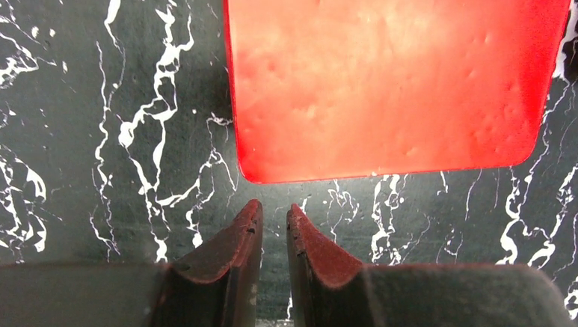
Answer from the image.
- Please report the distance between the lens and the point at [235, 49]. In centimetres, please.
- 17.6 centimetres.
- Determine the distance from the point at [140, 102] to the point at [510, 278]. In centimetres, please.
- 26.2 centimetres.
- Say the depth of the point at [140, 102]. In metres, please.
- 0.247 metres.
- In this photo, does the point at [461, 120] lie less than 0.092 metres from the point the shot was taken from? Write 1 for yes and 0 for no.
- 0
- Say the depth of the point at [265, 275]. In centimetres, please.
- 31.1 centimetres.
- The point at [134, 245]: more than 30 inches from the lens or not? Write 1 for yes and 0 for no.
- 0
